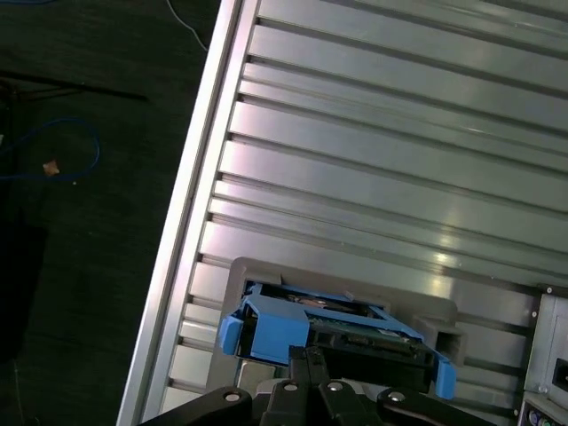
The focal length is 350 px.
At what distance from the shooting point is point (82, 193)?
113.0 cm

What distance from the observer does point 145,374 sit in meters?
0.328

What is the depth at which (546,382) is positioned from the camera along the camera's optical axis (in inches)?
12.44

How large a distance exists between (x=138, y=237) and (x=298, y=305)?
102.2 centimetres

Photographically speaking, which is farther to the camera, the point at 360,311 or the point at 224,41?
the point at 224,41

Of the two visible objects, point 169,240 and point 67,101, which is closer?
point 169,240

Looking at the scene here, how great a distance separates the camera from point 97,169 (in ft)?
3.723

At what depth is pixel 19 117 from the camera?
113.7 cm

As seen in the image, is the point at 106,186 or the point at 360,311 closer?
the point at 360,311

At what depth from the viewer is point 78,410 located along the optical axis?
1.108 m

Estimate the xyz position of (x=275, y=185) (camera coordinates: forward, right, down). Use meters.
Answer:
(0.337, -0.008, -0.031)

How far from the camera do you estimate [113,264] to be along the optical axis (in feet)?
3.676

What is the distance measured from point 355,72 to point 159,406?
0.370m

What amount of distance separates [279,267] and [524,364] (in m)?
0.254

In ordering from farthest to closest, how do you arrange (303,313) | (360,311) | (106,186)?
(106,186) > (360,311) > (303,313)

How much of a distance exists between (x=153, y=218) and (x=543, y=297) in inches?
41.07

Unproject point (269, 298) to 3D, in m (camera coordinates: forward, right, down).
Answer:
(0.220, -0.009, 0.051)

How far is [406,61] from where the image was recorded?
343 millimetres

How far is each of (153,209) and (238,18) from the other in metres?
0.883

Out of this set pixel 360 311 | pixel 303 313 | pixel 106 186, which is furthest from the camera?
pixel 106 186

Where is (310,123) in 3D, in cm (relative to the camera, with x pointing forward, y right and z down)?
(34.0, 2.5, -9.0)

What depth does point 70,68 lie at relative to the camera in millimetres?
1152

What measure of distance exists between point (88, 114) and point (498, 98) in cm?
119.2
